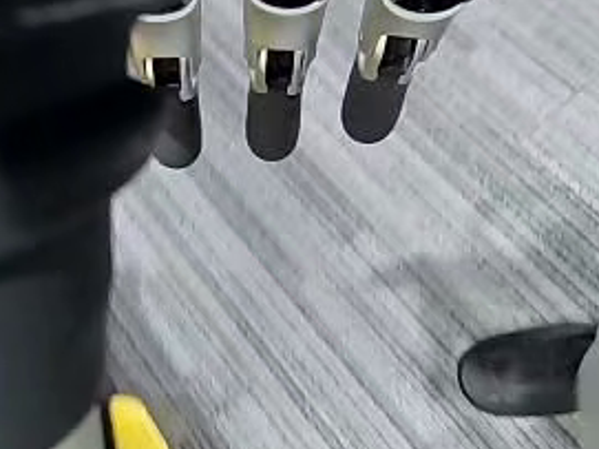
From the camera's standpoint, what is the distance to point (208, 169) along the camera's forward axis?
631 mm

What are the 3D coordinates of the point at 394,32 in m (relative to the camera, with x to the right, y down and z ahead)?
(0.020, -0.041, 0.142)

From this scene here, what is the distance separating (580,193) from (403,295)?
0.164m

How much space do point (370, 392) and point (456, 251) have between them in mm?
136

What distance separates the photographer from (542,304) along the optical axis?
1.807 ft

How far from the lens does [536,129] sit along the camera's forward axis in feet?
1.917

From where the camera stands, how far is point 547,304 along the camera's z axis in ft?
1.804

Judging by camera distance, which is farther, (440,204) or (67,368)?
(440,204)

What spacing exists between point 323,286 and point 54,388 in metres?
0.529

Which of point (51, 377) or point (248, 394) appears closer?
point (51, 377)

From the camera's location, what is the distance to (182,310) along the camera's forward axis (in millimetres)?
603

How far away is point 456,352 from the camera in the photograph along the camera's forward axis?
1.813 ft

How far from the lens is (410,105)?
0.609 metres

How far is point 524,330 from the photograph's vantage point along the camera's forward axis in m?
0.543

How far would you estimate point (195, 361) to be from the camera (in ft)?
1.935

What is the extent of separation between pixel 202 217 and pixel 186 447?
203 millimetres

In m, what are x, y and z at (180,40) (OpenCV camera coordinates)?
(-0.026, -0.040, 0.139)

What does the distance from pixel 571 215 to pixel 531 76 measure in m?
0.127

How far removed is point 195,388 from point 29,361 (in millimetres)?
550

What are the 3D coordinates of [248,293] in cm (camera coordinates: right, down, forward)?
(-4.6, 6.0, 59.5)
